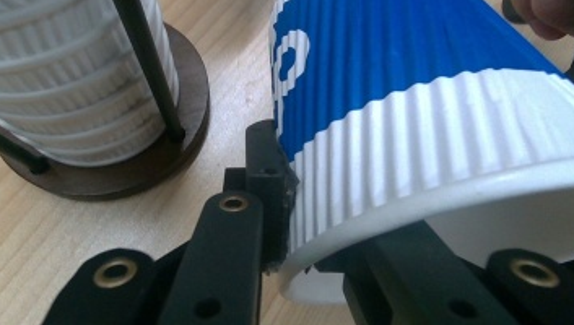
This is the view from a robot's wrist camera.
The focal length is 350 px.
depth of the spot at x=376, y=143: 73 millimeters
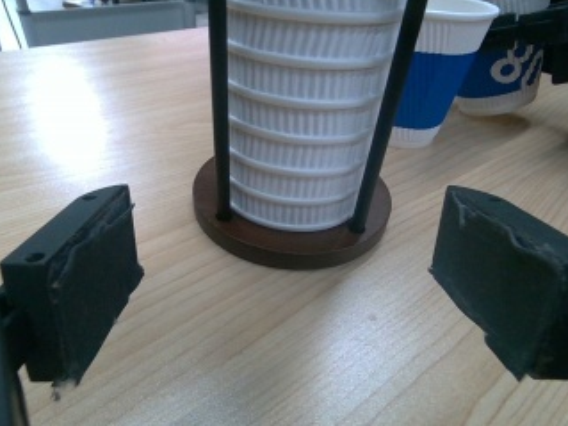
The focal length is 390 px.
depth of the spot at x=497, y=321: 84 millimeters
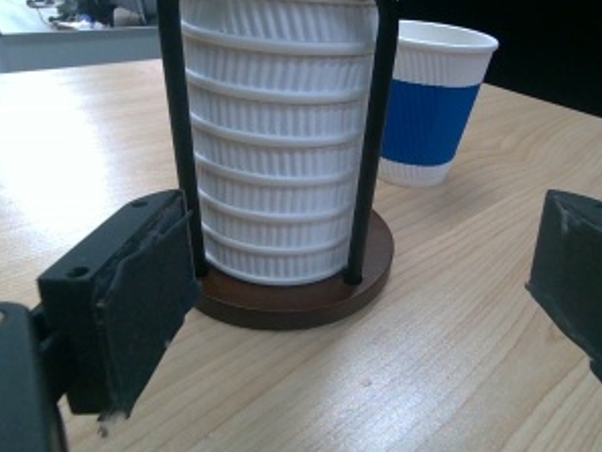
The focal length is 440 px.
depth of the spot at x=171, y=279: 95 millimeters
